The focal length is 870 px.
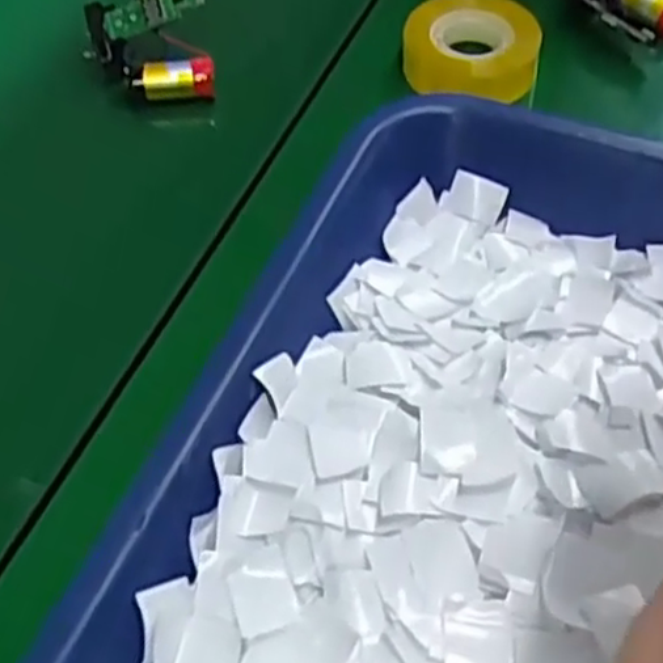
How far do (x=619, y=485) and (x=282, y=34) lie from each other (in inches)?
16.89

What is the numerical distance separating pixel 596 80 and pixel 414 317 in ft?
0.581

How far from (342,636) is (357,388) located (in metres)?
0.069

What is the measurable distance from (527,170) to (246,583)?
0.173m

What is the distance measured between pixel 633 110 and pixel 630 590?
0.728 feet

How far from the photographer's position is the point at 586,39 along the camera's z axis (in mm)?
389

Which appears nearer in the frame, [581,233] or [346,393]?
[346,393]

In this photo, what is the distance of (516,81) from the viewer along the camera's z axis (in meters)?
0.355

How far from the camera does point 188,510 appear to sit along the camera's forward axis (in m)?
0.232

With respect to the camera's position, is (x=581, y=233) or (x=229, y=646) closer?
(x=229, y=646)

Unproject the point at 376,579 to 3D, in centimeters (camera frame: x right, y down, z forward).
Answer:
(1.1, 6.1, 22.0)

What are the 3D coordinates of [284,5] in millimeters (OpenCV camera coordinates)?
(-31, -212, 558)

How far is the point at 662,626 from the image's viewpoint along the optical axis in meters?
0.140

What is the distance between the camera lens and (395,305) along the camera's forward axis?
0.916 feet

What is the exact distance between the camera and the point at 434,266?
0.293 meters

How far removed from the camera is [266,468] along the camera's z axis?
24.0 centimetres

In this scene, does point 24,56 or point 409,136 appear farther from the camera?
point 24,56

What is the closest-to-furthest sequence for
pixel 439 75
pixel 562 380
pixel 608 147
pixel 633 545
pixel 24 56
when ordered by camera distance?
pixel 633 545, pixel 562 380, pixel 608 147, pixel 439 75, pixel 24 56

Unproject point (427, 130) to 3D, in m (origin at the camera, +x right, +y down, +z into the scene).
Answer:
(0.035, -0.072, 0.308)

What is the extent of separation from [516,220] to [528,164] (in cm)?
2.1

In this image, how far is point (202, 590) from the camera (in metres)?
0.225

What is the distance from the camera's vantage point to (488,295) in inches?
11.03

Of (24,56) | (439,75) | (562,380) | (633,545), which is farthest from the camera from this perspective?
(24,56)
